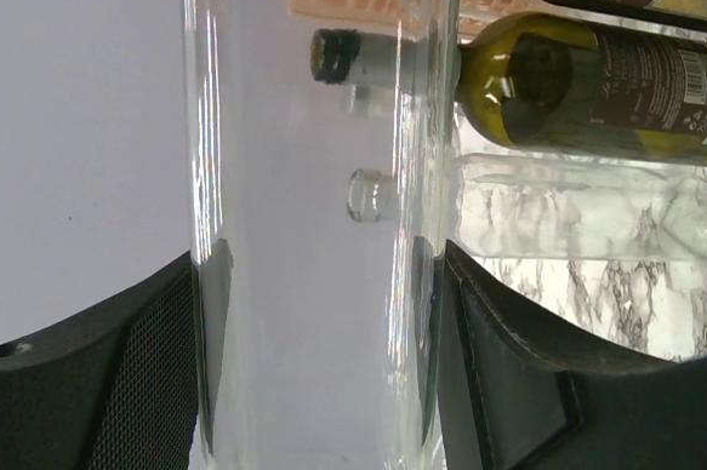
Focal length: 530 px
* **lens-to-bottle at (570,87) distance:** 25.4 centimeters
* **the bottle at (570,87) side relative to gripper (left/right):** Right
